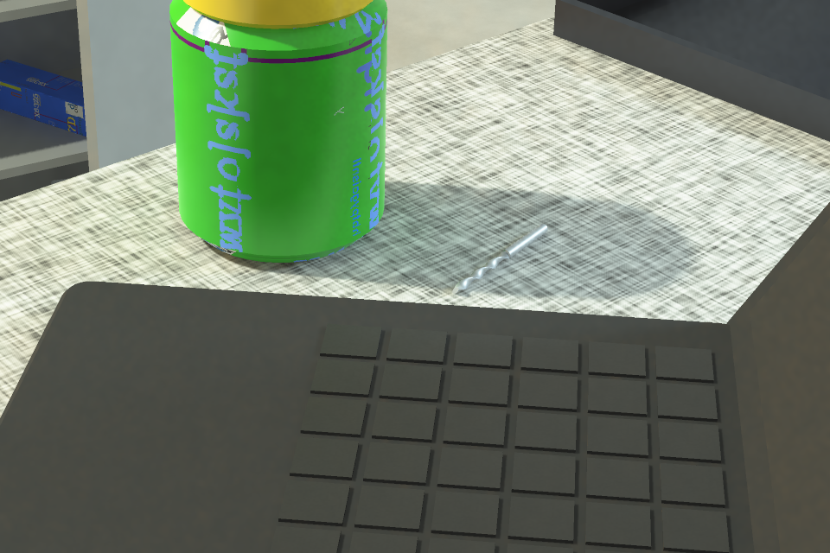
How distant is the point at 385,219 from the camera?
61.4 centimetres

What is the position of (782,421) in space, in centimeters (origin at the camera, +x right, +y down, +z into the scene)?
(9.5, 3.7, 47.0)

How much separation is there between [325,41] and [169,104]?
4.102 ft

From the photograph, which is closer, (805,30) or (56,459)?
(56,459)

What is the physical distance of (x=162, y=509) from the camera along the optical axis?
0.456 m

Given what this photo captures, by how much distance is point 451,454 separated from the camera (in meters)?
0.478

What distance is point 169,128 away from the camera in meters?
1.788

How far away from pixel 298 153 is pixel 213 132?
0.090 ft

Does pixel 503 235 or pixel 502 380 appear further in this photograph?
pixel 503 235

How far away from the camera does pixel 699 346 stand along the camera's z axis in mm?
528

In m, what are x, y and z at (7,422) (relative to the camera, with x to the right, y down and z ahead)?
(-0.109, 0.039, 0.487)

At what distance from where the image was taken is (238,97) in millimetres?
553

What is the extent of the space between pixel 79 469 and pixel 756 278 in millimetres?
233

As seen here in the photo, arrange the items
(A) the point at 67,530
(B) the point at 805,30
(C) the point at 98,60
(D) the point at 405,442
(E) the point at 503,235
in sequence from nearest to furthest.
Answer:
(A) the point at 67,530 → (D) the point at 405,442 → (E) the point at 503,235 → (B) the point at 805,30 → (C) the point at 98,60

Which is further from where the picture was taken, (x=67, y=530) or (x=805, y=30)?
(x=805, y=30)

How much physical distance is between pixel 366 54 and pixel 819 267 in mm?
154

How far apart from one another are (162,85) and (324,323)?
1.260 metres

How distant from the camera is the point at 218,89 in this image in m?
0.555

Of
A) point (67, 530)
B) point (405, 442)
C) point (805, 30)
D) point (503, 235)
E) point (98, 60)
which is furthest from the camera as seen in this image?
point (98, 60)

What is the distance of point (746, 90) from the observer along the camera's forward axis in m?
0.692

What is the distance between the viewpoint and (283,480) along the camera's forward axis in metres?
0.468

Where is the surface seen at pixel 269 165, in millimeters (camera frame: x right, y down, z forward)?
(-45, -34, 563)

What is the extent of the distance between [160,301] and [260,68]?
7.6 centimetres
